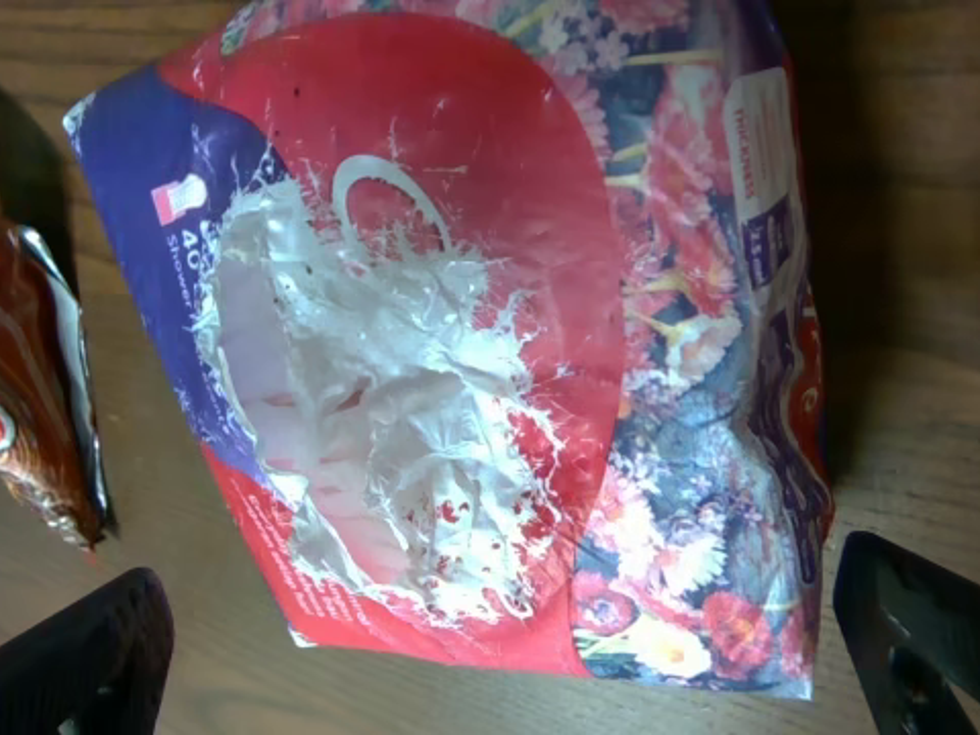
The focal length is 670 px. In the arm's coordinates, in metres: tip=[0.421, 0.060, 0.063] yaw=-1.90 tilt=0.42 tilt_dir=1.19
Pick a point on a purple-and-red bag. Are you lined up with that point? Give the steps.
Purple-and-red bag: pixel (450, 201)
Spot straight below the gripper: (519, 546)
Gap right in the picture ≈ -0.011 m
Gap up in the picture ≈ 0.054 m
Picture right, in the arm's axes = (cos(yaw), sin(yaw)) = (cos(-1.90), sin(-1.90)) = (-0.323, -0.946)
Picture up, in the arm's axes = (-sin(yaw), cos(yaw)) = (0.946, -0.323)
Move = gap right × picture right + gap up × picture up = -0.011 × (-0.323, -0.946) + 0.054 × (0.946, -0.323) = (0.055, -0.007) m
New position = tip + move = (0.421, 0.060) + (0.055, -0.007) = (0.476, 0.053) m
Distance to move = √(0.055² + (-0.007)²) = 0.055 m
Lined up (within 0.02 m)? 0.055 ≥ 0.02, so no
